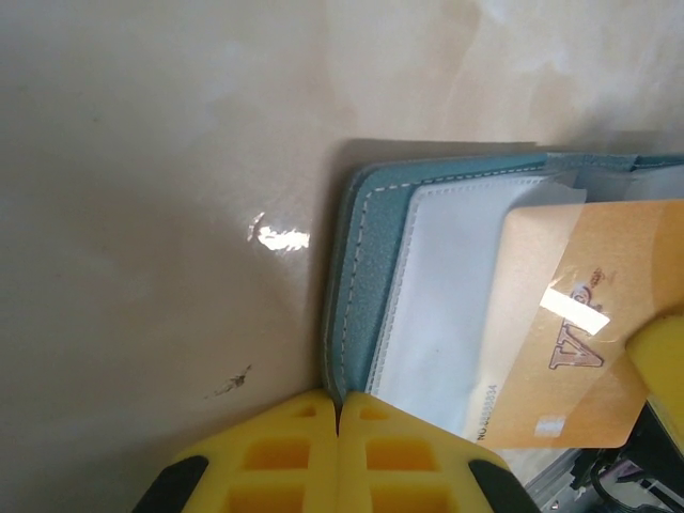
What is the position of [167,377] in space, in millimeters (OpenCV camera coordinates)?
(-26, 18, 65)

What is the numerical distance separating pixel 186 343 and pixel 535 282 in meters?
0.083

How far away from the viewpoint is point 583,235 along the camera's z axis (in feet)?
0.327

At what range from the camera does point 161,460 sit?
0.073 m

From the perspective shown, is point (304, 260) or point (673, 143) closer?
point (304, 260)

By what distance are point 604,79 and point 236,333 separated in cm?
10.5

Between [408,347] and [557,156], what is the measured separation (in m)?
0.057

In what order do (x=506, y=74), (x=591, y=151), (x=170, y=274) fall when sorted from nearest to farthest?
(x=170, y=274)
(x=506, y=74)
(x=591, y=151)

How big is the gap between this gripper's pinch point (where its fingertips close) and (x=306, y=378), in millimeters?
14

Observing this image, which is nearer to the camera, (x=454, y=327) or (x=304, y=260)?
(x=304, y=260)

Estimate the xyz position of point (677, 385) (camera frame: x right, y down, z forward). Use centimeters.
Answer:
(8.8, 3.2, 10.7)

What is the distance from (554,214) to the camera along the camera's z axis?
0.096 meters

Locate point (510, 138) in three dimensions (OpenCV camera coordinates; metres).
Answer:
(0.038, -0.026, 0.090)

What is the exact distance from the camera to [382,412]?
0.263 feet

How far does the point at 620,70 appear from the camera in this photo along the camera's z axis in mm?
105

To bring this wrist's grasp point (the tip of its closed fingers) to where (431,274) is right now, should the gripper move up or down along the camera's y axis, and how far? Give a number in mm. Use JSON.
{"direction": "up", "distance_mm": 31}

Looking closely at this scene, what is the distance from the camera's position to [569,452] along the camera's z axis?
311 mm

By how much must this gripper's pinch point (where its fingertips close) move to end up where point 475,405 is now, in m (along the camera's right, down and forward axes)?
(0.040, 0.008, 0.027)

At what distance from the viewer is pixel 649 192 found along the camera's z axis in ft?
0.369

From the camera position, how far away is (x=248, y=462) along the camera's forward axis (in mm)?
67

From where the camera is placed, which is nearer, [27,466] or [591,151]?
[27,466]

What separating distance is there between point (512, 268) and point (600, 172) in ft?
0.131

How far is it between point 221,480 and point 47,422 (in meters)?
0.025

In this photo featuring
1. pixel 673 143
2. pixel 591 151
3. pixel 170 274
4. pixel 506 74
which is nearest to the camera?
pixel 170 274

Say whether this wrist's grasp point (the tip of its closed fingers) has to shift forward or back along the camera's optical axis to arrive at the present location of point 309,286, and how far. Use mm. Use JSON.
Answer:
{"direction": "back", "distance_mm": 19}

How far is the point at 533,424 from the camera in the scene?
0.129 meters
